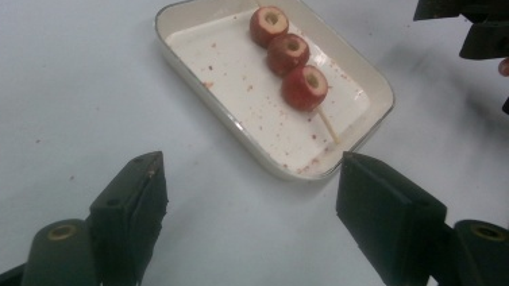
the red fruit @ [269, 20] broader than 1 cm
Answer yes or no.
yes

